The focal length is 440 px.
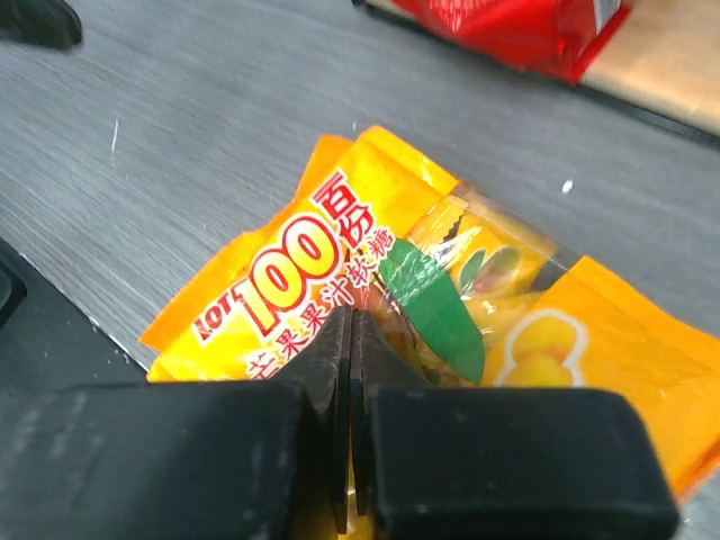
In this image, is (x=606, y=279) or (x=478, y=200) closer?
(x=606, y=279)

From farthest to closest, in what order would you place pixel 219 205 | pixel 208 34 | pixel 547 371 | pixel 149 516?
pixel 208 34 → pixel 219 205 → pixel 547 371 → pixel 149 516

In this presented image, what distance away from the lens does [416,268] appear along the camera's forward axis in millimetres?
144

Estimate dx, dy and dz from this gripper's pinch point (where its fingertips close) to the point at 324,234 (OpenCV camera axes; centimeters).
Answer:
(-1.1, -3.1, 1.1)

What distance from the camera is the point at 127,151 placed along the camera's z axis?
0.288 metres

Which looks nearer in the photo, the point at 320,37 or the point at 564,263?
the point at 564,263

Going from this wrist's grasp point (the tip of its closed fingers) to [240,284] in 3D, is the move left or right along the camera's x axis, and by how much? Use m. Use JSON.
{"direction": "left", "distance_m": 0.041}

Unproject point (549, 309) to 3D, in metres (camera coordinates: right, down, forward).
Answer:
(0.053, 0.011, 0.123)

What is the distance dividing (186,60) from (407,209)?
0.228 m

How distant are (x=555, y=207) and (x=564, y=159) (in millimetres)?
25

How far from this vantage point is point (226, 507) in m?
0.034

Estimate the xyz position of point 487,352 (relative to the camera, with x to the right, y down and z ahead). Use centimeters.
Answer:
(3.6, 2.4, 12.7)

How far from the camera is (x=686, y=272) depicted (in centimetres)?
17.9

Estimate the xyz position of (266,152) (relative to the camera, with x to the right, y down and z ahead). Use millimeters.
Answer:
(-56, -68, 256)

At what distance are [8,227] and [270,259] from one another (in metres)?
0.257

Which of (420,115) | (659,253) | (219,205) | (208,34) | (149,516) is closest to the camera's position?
(149,516)

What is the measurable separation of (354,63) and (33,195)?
0.240 metres

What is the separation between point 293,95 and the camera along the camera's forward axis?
26.1 centimetres

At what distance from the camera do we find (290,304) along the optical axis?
15.4 centimetres

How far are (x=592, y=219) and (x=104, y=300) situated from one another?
0.884 feet

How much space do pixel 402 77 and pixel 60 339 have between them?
0.253 m

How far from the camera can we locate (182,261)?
0.253 metres

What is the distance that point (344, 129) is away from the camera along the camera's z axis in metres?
0.244

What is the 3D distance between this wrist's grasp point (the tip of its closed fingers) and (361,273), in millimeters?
17

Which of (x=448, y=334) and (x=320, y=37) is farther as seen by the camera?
(x=320, y=37)

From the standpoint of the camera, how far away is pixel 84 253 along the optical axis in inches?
10.89

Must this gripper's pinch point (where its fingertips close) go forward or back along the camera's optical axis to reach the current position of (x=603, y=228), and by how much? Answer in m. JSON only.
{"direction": "forward", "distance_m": 0.043}
